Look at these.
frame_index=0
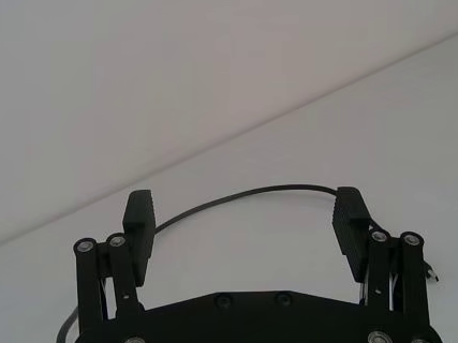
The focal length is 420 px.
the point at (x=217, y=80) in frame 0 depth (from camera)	0.49 m
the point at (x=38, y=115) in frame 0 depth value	0.40 m
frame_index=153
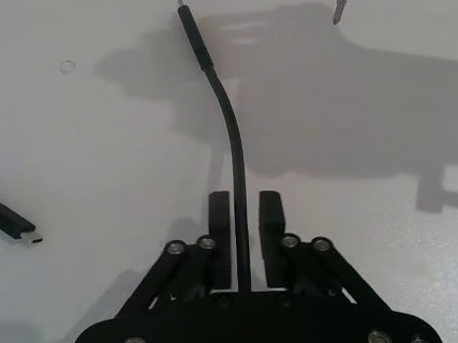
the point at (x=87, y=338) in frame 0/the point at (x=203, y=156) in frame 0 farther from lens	the point at (x=203, y=156) in frame 0
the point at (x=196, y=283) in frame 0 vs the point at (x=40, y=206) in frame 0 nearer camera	the point at (x=196, y=283) in frame 0
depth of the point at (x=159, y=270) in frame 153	0.14 m
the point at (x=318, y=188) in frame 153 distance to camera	0.20 m
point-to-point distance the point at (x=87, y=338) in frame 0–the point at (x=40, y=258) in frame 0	0.35 m
